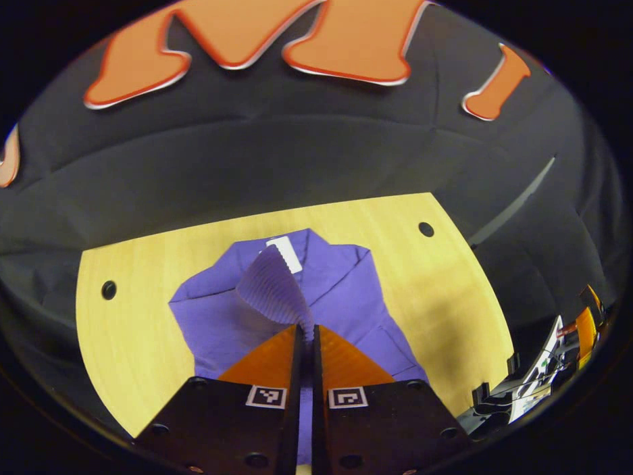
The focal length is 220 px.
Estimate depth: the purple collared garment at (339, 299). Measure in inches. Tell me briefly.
The distance between the lens and the purple collared garment at (339, 299) is 16.2 in.
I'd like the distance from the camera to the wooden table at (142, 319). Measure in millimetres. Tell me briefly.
From the viewpoint of this photo, the wooden table at (142, 319) is 314 mm away.
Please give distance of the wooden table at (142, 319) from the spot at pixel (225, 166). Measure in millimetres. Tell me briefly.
The wooden table at (142, 319) and the spot at pixel (225, 166) are 395 mm apart.
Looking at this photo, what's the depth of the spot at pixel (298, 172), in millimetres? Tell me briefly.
From the viewpoint of this photo, the spot at pixel (298, 172) is 381 mm away.
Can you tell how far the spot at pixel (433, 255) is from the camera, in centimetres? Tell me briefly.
In this image, the depth of the spot at pixel (433, 255) is roughly 52.4 cm.
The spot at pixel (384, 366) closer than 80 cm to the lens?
yes
